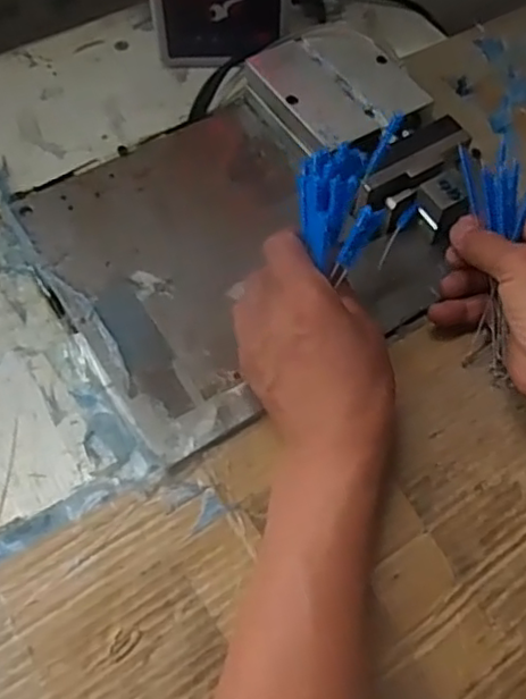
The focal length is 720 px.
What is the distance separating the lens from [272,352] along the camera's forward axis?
15.13 inches

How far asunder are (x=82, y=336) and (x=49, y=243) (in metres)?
0.075

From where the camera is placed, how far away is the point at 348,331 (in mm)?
381

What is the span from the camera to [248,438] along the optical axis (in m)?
0.431

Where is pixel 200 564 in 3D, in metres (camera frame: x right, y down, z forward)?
(-0.033, 0.116, 0.399)

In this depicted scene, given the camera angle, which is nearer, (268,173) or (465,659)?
(465,659)

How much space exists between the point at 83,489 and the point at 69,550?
0.035 m

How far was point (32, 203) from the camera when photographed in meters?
0.510

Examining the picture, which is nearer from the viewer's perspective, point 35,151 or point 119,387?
point 119,387

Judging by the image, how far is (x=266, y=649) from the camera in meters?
0.332

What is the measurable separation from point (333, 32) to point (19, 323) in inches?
12.61

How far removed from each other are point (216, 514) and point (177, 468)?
0.035m

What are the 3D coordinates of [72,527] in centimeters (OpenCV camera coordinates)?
(-10.4, 9.7, 40.7)

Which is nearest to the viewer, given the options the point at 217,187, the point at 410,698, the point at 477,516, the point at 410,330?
the point at 410,698

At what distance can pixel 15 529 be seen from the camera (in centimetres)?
41.0

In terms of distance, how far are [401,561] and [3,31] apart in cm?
60.2

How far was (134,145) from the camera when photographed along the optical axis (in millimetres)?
546

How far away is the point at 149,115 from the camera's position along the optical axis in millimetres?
566

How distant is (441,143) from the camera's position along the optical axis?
1.613ft

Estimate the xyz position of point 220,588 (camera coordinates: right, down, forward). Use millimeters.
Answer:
(-22, 127, 394)

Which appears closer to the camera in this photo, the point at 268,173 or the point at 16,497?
the point at 16,497

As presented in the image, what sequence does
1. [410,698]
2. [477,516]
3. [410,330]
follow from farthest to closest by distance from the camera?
[410,330] > [477,516] > [410,698]

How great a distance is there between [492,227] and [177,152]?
0.242 m
